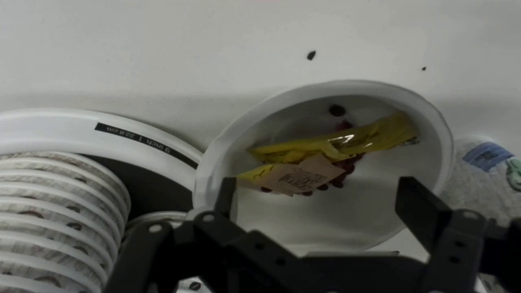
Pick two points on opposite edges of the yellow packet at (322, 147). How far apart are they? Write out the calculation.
Actual size ≈ 9.4 cm
Edge pixels: (264, 162), (413, 125)
Size in pixels = √((413 - 264)² + (162 - 125)²) = 154 px
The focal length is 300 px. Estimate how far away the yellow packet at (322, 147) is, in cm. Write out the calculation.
Distance = focal length · actual size / size in pixels = 300 · 9.4 / 154 = 18.3 cm
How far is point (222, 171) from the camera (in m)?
0.18
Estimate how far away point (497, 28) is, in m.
0.18
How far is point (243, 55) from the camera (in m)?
0.18
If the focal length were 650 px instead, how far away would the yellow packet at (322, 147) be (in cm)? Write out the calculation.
Distance = focal length · actual size / size in pixels = 650 · 9.4 / 154 = 39.7 cm
